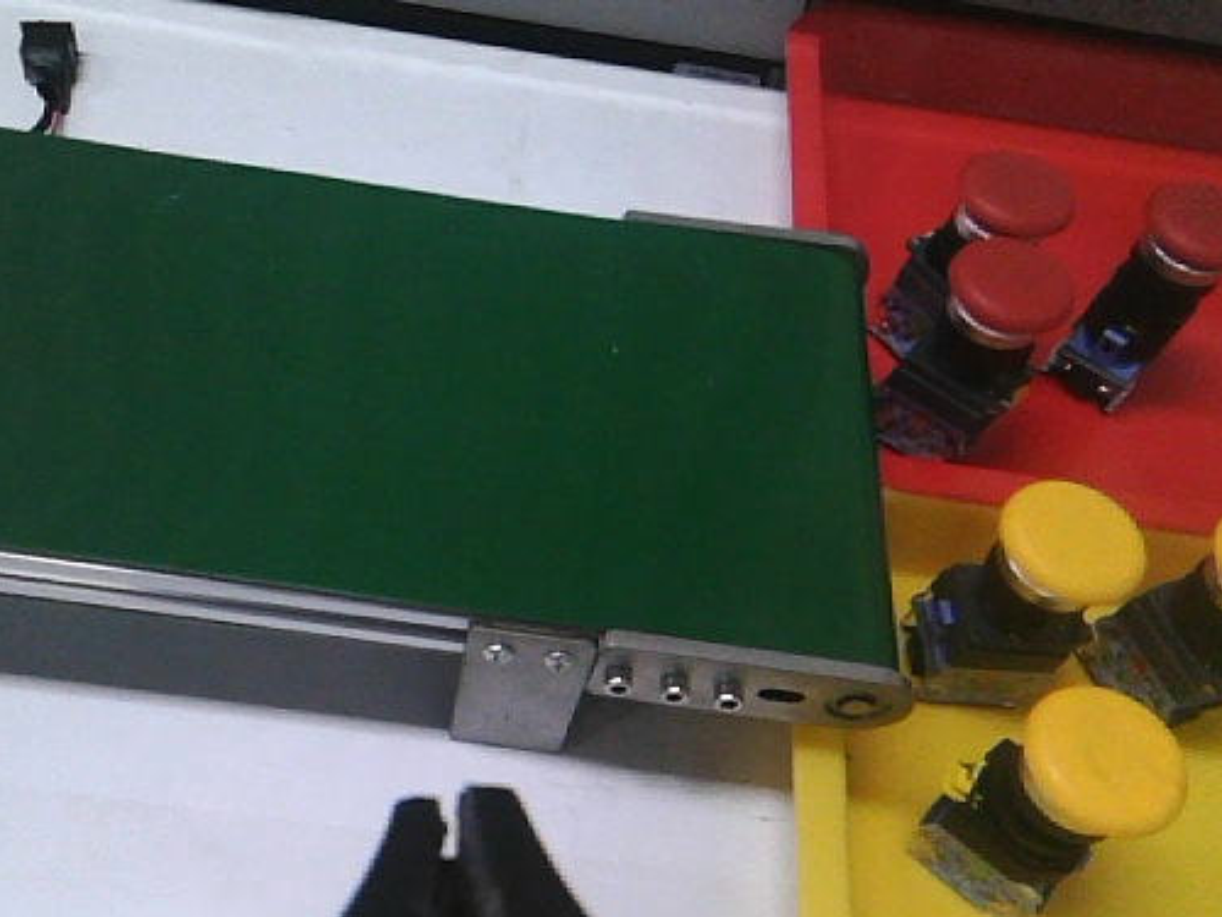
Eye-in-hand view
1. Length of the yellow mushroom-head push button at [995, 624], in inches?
Roughly 3.1 inches at its longest.
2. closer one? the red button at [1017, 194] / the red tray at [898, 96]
the red button
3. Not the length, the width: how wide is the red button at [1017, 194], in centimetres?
Best guess: 3.6 centimetres.
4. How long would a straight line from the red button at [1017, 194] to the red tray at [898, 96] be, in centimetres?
I'd say 16.6 centimetres.
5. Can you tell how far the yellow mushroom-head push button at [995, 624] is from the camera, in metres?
Maybe 0.339 metres.
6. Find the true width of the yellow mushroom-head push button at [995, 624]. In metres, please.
About 0.037 metres, judging by the image.
